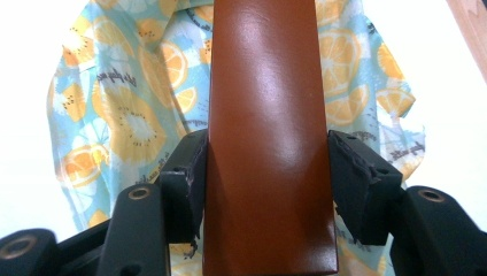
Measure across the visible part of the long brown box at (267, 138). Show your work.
Actual span ≈ 4.4 cm
Opposite edges: (209, 138), (326, 138)
Span in the image = 326 - 209 = 117 px
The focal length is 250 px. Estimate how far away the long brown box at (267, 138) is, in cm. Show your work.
Distance from the camera = focal length · actual span / span in the image = 250 · 4.4 / 117 = 9.4 cm
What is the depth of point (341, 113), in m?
0.162
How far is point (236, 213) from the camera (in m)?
0.087
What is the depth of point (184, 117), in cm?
20.7
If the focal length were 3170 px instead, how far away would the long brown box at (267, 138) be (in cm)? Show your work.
Distance from the camera = focal length · actual span / span in the image = 3170 · 4.4 / 117 = 119.2 cm
